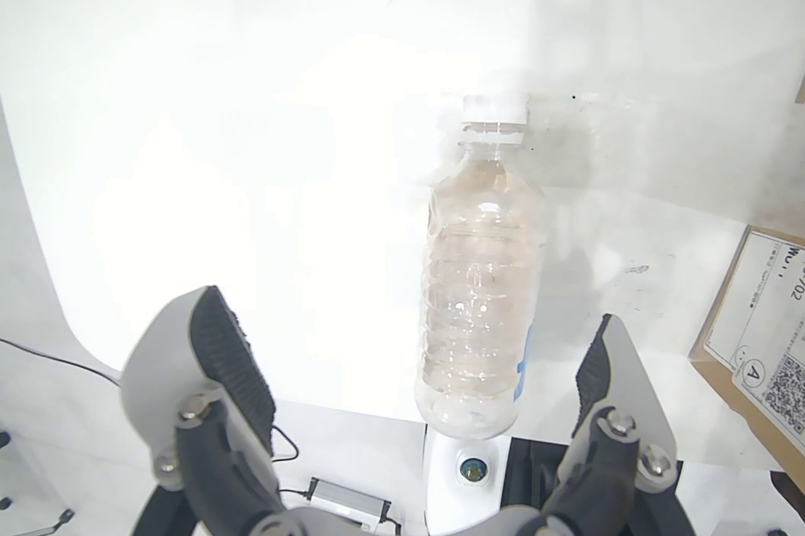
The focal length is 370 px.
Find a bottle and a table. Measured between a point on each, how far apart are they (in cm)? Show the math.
Bottle: at (484, 276), depth ≈ 17.7 cm
Table: at (207, 122), depth ≈ 21.6 cm
Difference across the image ≈ 18.6 cm
Depth difference = 21.6 - 17.7 = 3.9 cm
Straight-line distance = √(difference across the image² + depth difference²) = √(18.6² + 3.9²) = 19.0 cm
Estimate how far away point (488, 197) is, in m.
0.17
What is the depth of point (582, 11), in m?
0.17
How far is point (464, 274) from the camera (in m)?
0.18
